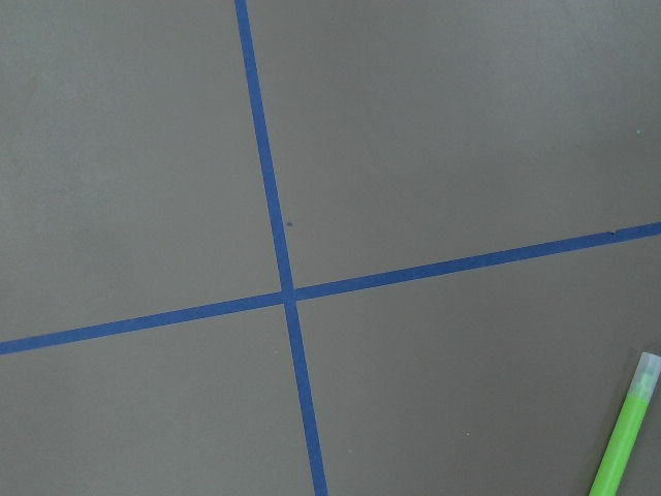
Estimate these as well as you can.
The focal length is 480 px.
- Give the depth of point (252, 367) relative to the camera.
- About 0.389 metres.
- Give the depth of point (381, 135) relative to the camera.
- About 0.411 metres.
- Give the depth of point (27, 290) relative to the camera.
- About 0.405 metres.
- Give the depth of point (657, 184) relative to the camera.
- About 0.396 metres.
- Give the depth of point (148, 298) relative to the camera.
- About 0.400 metres.
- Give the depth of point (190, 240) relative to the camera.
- About 0.405 metres.
